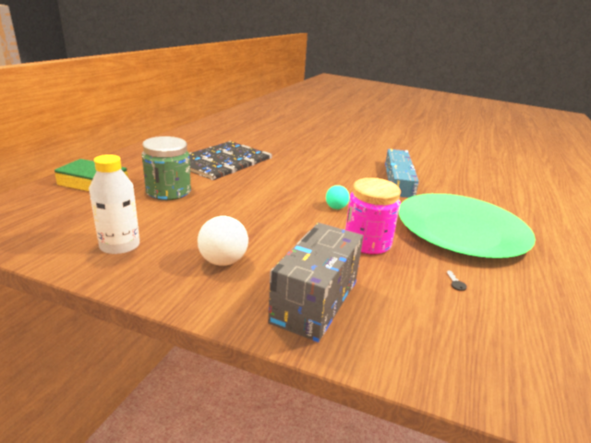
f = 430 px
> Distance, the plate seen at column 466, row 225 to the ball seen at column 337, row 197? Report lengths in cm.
23.7 cm.
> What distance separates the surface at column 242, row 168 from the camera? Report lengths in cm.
91.4 cm.
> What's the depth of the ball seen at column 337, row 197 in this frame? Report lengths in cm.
75.0 cm.
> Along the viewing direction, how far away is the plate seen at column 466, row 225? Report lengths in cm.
74.6 cm.
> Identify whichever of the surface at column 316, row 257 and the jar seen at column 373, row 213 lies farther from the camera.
The jar seen at column 373, row 213.
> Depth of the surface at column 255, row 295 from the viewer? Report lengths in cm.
54.3 cm.
